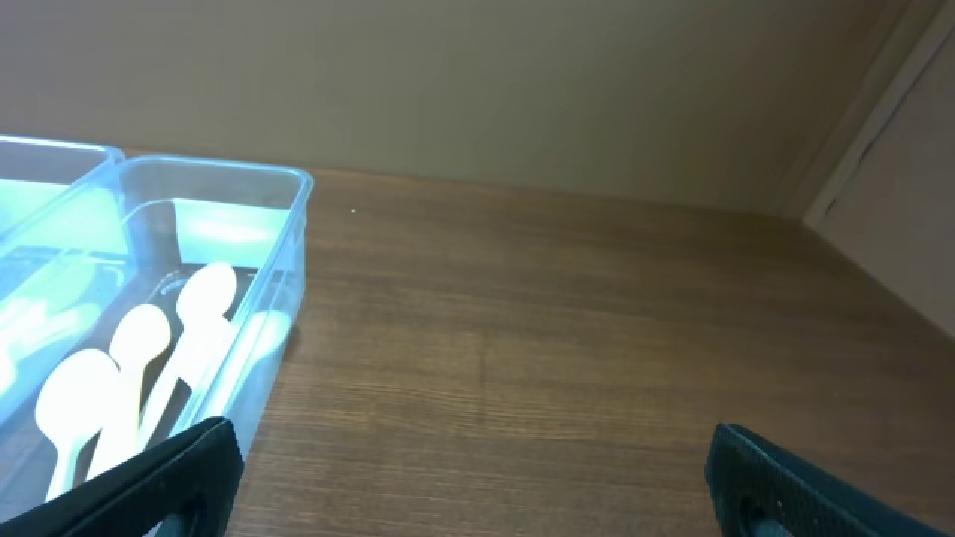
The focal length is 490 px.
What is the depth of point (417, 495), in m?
0.267
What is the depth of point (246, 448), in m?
0.275
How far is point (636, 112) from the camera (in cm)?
58.8
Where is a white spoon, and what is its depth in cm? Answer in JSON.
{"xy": [78, 393], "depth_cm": 27.8}
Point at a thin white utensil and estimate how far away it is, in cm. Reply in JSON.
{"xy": [206, 296], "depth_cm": 36.0}
